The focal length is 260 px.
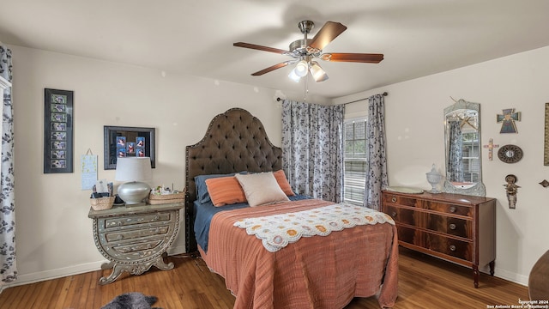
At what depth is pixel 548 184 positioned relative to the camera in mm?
2570

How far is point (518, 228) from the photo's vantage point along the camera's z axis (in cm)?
277

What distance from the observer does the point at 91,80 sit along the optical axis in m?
2.97

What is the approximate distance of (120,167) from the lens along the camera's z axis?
280cm

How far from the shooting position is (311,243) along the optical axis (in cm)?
195

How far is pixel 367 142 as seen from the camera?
14.0 ft

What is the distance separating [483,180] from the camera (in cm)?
302

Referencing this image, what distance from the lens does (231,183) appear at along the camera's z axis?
3.20m

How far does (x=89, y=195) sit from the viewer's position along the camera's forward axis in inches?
117

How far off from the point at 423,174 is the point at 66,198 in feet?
14.2

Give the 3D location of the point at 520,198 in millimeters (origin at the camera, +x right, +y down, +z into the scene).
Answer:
(2573, 463, 2754)

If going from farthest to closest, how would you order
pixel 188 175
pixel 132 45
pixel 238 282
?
pixel 188 175, pixel 132 45, pixel 238 282

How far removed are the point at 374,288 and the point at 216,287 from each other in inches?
58.6

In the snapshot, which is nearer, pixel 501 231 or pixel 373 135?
pixel 501 231

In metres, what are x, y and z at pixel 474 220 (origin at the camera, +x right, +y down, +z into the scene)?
(2.03, 0.66, 2.66)

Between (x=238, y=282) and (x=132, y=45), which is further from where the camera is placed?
(x=132, y=45)

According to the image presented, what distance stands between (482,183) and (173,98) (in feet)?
12.8

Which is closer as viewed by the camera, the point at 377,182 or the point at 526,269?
the point at 526,269

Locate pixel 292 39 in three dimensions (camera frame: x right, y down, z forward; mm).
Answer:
(166, -1039, 2369)

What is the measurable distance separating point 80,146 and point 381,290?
3.44 meters

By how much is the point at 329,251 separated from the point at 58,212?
2.87m

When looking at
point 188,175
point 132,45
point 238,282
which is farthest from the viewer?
point 188,175

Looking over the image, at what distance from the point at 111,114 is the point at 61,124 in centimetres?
49
